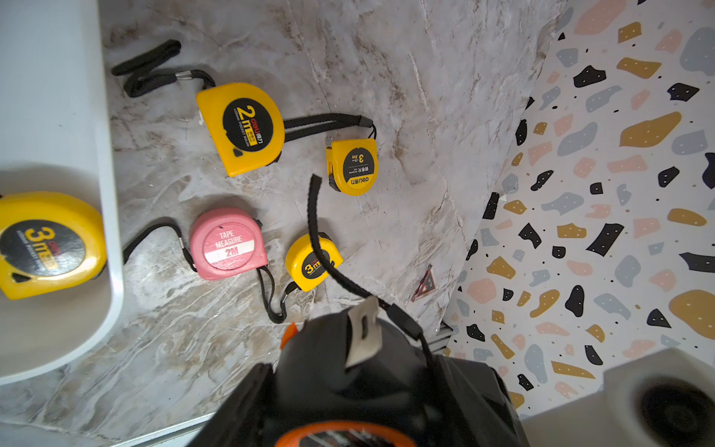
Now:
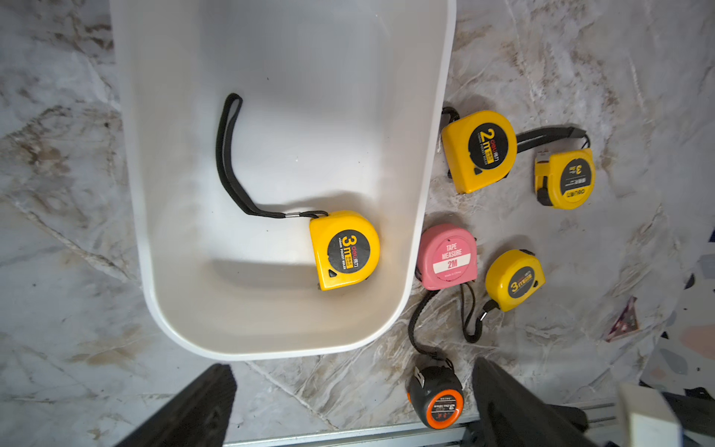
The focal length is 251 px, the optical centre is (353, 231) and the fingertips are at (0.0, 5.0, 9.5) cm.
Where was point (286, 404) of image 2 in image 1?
[17, 437]
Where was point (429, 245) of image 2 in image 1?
[196, 233]
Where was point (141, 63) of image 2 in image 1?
out of view
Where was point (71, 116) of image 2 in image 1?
out of view
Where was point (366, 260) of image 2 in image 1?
[82, 258]
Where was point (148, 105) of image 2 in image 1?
out of view
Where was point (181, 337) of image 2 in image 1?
out of view
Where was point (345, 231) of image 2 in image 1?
[28, 221]
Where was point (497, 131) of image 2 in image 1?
[258, 109]
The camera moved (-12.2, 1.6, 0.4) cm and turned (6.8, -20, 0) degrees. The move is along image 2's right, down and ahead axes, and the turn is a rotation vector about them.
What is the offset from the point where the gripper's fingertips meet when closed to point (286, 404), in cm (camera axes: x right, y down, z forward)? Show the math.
Match in image 1: (17, 437)
Lens distortion: small
With the camera's turn undone = (17, 437) rotated by (-6.8, 20, 0) degrees = (172, 417)
Shift in x = 172 − 286 = -114 px
Pixels from centre = 172 − 353 = -181 px
Depth = (focal length × move right − pixels from centre × move ahead) / shift = (251 × (-12.2) − (-181) × 0.4) / (-114) = (-3062.2 − (-72.4)) / (-114) = -2989.8 / (-114) = 26.2 cm
Right of the camera ≈ -7.0 cm
Down from the camera ≈ 16.8 cm
From the fingertips = (right, down, depth) − fingertips = (-7.0, 16.8, 26.2) − (0.0, 5.0, 9.5) = (-7.0, 11.8, 16.7) cm
Would the fingertips close on that exact spot? no
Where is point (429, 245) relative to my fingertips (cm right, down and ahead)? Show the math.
Match in image 1: (196, 233)
Lens distortion: small
With the camera's turn undone = (196, 233) rotated by (-6.8, 20, 0) degrees = (299, 261)
Shift in x = 299 − 429 = -130 px
Pixels from centre = 299 − 353 = -54 px
Depth = (focal length × move right − pixels from centre × move ahead) / shift = (251 × (-12.2) − (-54) × 0.4) / (-130) = (-3062.2 − (-21.6)) / (-130) = -3040.6 / (-130) = 23.4 cm
Right of the camera = (x − centre x) × depth / focal length = (429 − 353) × 23.4 / 251 = 7.1 cm
Down from the camera = (y − centre y) × depth / focal length = (245 − 231) × 23.4 / 251 = 1.3 cm
From the fingertips = (right, down, depth) − fingertips = (7.1, 1.3, 23.4) − (0.0, 5.0, 9.5) = (7.1, -3.7, 13.9) cm
Would the fingertips close on that exact spot? no
